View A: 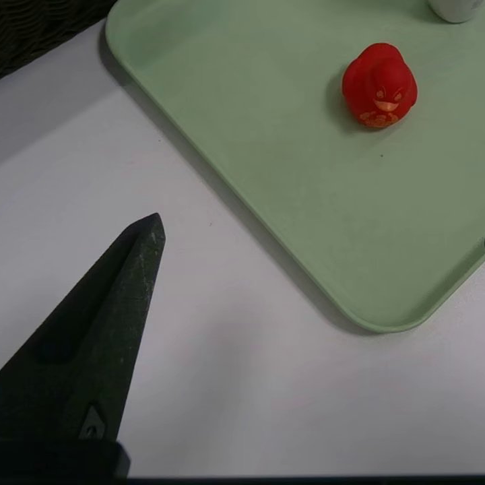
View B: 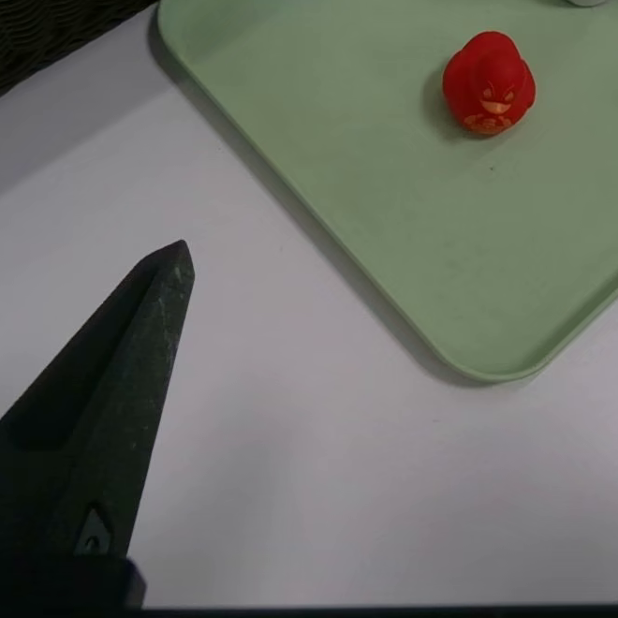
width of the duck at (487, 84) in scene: 4 cm.
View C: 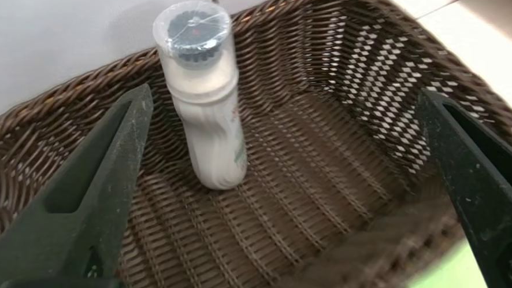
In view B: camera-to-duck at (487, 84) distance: 28 cm.
